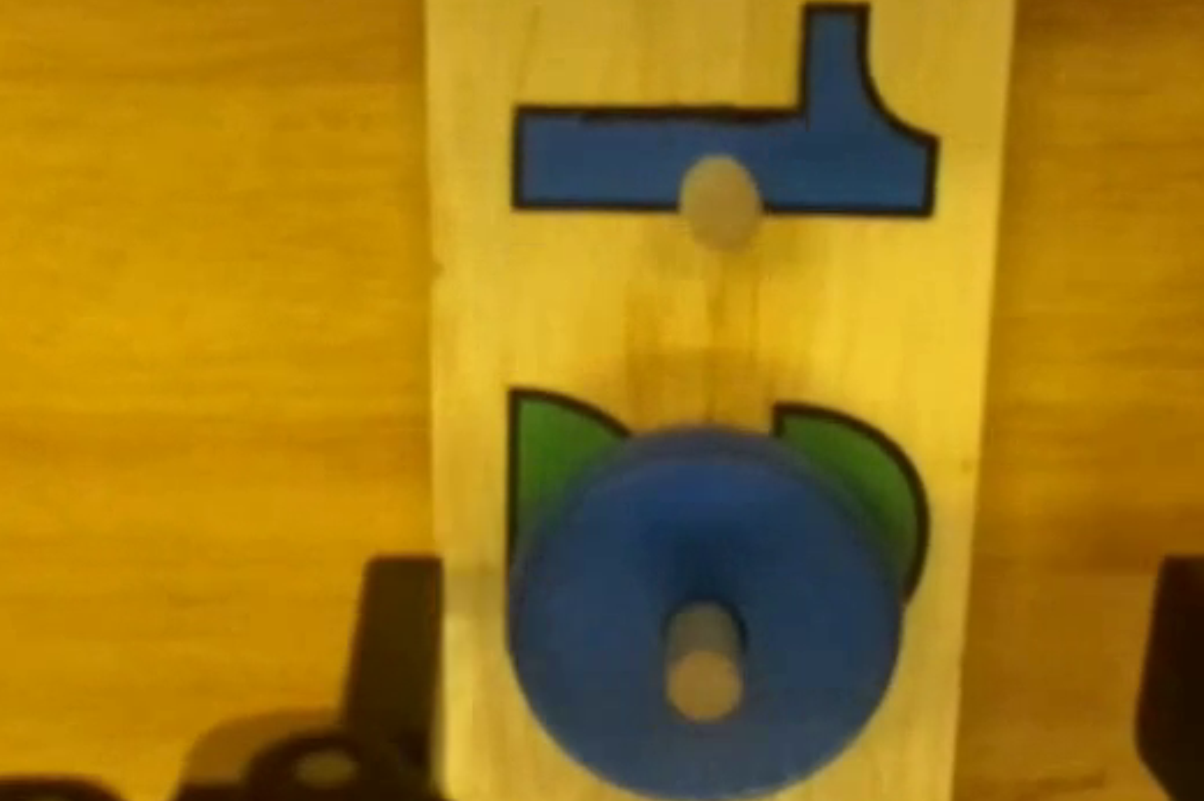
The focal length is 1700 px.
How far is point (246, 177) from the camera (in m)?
0.176
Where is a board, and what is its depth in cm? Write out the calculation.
Pixel: (709, 68)
Edges: (434, 459), (978, 459)
Apparent size = 978 − 434 = 544 px
Actual size ≈ 5.5 cm
Depth = focal length × actual size ÷ apparent size = 1700 × 5.5 ÷ 544 = 17.2 cm
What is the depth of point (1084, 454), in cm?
17.5
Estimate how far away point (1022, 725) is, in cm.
18.5
